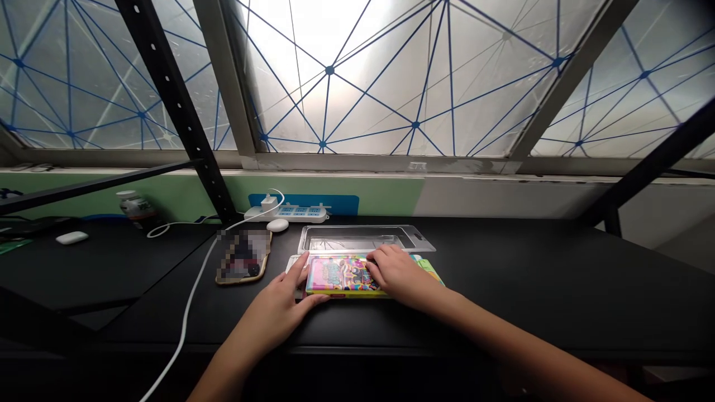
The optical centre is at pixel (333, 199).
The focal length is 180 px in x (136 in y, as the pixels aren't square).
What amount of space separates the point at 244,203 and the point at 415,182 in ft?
1.762

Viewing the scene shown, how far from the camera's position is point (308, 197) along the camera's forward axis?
0.562 m

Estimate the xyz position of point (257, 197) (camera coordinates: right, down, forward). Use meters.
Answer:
(-0.248, -0.007, 0.571)

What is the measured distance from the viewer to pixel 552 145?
58.3 cm

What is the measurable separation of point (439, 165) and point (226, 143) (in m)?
0.695

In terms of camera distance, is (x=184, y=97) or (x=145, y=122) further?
(x=145, y=122)

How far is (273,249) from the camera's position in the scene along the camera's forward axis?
0.417 m

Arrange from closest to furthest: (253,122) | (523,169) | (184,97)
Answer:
1. (184,97)
2. (253,122)
3. (523,169)

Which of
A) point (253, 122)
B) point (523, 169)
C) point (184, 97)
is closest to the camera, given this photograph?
point (184, 97)

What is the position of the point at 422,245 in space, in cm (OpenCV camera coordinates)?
(19.1, 13.4, 38.2)

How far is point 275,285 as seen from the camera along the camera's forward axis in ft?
0.845

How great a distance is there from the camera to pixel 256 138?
1.698 feet

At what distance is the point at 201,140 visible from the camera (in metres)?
0.427

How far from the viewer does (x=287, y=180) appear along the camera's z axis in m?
0.534

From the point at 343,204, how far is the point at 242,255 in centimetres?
47.6

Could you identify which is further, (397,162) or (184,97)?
(397,162)

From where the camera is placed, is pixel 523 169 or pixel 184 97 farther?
pixel 523 169

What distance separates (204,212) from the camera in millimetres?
609

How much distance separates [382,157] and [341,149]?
0.432ft

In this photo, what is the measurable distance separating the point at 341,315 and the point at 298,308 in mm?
88

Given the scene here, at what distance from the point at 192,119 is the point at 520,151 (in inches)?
35.34

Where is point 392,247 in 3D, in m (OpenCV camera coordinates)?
(0.109, 0.119, 0.327)

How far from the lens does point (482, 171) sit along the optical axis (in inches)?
22.27
